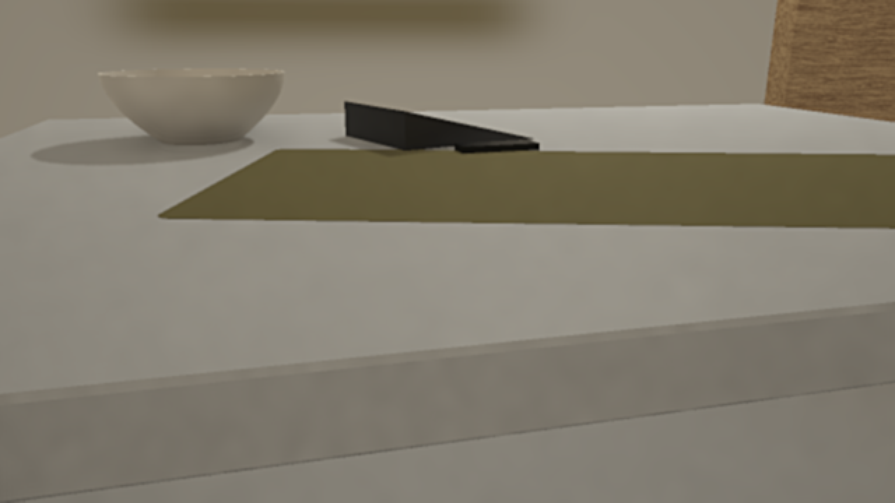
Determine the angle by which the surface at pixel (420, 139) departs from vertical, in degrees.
0

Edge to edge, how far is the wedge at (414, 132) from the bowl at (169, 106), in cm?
5.1

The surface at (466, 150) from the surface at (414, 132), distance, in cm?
4.3

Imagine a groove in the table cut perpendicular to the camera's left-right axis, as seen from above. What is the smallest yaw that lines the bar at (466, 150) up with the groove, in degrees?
71

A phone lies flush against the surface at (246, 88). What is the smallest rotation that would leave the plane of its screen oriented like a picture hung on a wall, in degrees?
18

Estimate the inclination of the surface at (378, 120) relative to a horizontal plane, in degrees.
90

